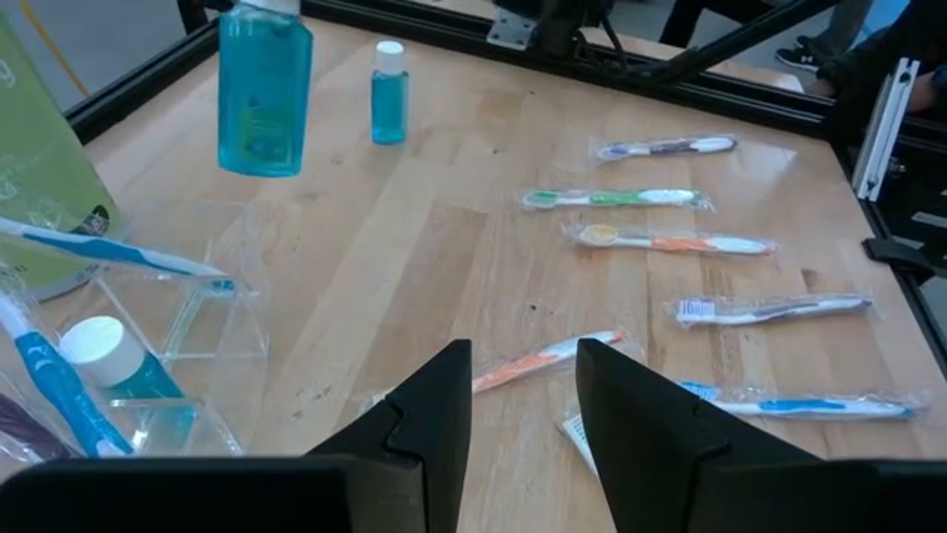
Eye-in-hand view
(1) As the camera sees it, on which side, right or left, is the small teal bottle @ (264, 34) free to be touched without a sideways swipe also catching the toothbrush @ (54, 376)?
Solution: right
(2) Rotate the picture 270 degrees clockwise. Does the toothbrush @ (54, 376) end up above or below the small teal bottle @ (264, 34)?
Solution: below
